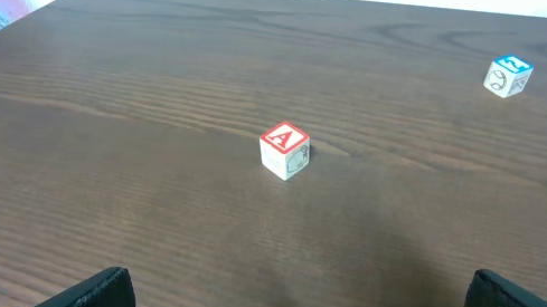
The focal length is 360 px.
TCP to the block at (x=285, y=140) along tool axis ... 0.195 metres.
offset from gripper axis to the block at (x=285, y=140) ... 0.009 metres to the left / 0.041 metres down.
